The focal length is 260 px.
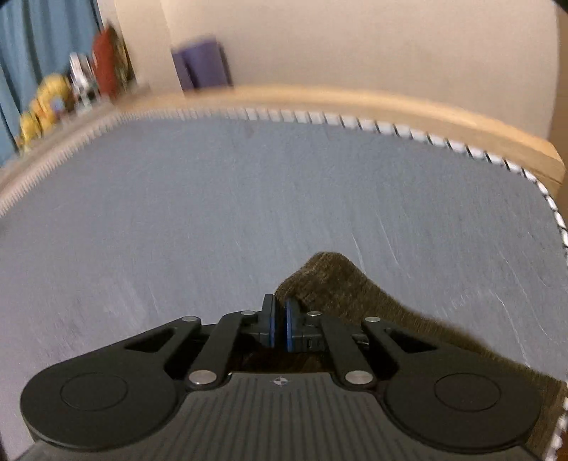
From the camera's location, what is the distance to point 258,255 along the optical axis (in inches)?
9.10

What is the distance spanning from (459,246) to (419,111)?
0.28 meters

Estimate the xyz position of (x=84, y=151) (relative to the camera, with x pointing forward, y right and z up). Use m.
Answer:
(0.766, -0.758, 0.334)

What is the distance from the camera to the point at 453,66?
51.2cm

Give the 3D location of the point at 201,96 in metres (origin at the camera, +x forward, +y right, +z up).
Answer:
(0.642, -0.228, 0.400)

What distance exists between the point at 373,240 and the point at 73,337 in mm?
304

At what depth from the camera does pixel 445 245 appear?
0.20m

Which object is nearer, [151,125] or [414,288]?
[414,288]

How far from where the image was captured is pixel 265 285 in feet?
0.68

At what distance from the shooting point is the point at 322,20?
0.63m

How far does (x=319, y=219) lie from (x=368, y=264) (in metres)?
0.07

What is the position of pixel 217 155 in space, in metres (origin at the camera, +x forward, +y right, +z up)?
(0.410, -0.106, 0.137)

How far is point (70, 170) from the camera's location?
643 millimetres

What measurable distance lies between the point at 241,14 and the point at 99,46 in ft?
2.18

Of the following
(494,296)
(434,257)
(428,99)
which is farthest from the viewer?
(428,99)

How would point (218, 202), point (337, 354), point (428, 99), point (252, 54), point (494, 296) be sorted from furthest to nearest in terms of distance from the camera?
point (252, 54), point (428, 99), point (218, 202), point (494, 296), point (337, 354)

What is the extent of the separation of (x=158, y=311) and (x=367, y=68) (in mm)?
848

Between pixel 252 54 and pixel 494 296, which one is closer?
pixel 494 296

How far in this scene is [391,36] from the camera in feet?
1.83

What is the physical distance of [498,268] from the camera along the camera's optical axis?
16.7 centimetres

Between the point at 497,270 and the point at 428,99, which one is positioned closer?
the point at 497,270

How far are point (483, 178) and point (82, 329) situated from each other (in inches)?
19.06

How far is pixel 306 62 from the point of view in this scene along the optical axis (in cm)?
77.1
